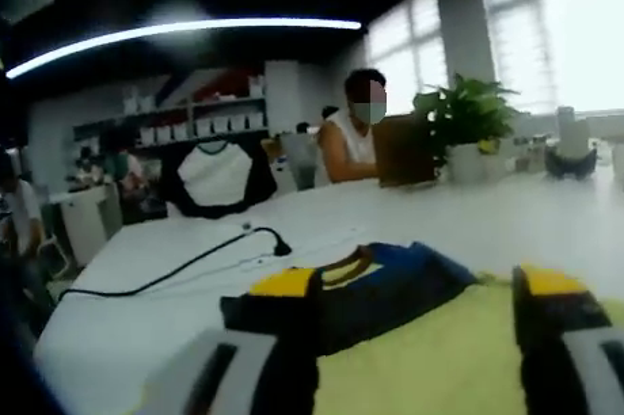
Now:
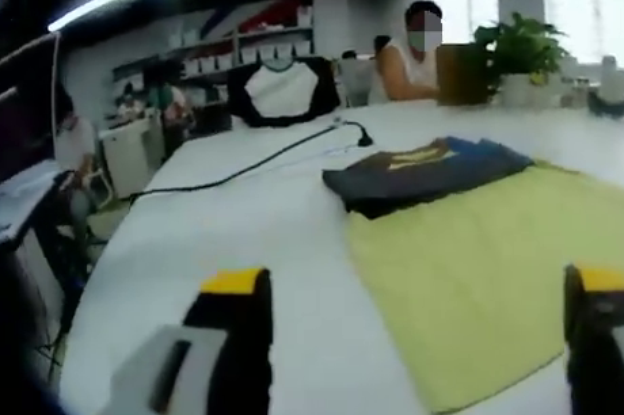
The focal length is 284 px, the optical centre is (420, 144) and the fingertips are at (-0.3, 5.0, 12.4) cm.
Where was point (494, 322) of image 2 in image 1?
out of view
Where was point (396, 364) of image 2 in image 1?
out of view
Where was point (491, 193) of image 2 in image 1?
[426, 329]
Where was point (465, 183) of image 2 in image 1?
[391, 316]
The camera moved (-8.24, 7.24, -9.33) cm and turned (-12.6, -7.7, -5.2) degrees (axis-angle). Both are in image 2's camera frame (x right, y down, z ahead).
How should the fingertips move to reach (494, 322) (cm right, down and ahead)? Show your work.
In image 1: out of view, so can't triangulate
Estimated depth ≈ 16.8 cm
Right of the camera ≈ 5.2 cm
Down from the camera ≈ 12.6 cm
Offset = (right, down, depth) - fingertips = (5.2, 12.6, 16.8) - (-0.3, 5.0, 12.4) = (5.5, 7.6, 4.4) cm
Between the fingers? no
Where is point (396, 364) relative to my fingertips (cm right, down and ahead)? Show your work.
In image 1: out of view, so can't triangulate
Estimated depth ≈ 13.9 cm
Right of the camera ≈ -1.5 cm
Down from the camera ≈ 13.8 cm
Offset = (right, down, depth) - fingertips = (-1.5, 13.8, 13.9) - (-0.3, 5.0, 12.4) = (-1.2, 8.8, 1.5) cm
Between the fingers? no
